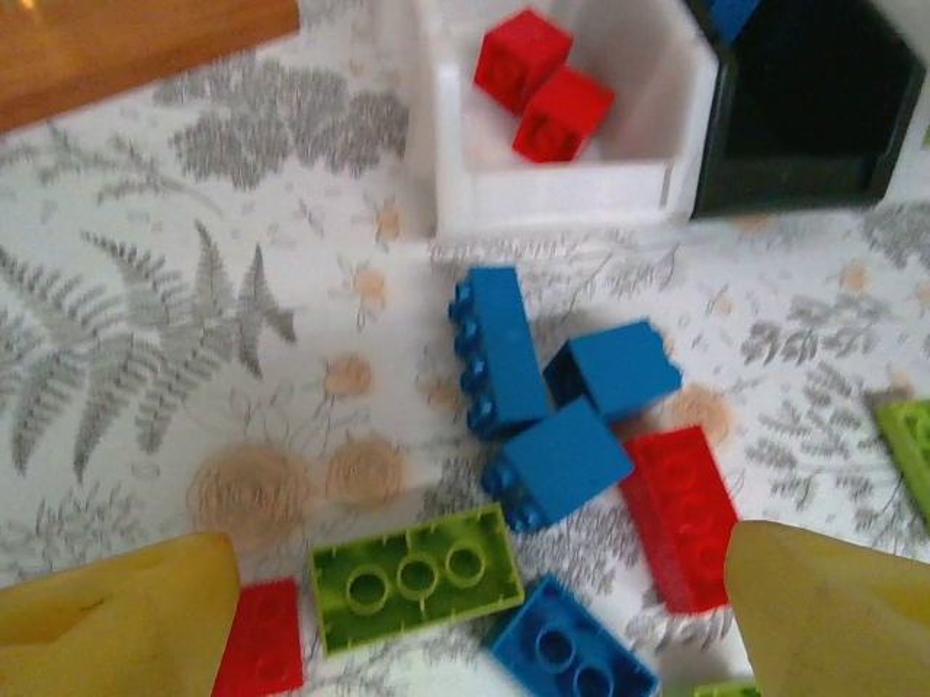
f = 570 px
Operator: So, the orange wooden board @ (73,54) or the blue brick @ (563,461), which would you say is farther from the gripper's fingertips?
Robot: orange wooden board
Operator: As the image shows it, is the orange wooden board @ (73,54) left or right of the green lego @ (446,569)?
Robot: left
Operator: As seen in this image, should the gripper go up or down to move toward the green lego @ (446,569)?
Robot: down
